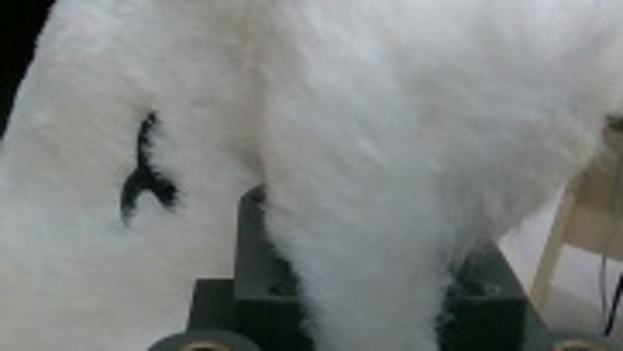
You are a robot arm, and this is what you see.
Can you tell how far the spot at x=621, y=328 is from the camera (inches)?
73

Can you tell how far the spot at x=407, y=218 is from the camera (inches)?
3

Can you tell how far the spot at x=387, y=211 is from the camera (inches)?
3

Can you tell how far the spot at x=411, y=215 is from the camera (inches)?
3

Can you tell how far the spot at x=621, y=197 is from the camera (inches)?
54

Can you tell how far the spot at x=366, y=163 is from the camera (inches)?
3

